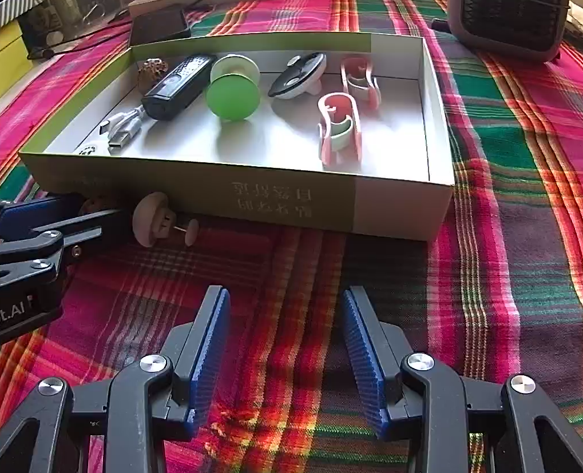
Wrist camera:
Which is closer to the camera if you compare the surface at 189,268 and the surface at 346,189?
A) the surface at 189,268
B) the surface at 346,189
B
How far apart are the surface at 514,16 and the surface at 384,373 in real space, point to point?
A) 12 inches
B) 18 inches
A
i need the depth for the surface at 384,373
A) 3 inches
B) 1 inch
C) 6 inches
A
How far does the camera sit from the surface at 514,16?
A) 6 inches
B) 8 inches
B
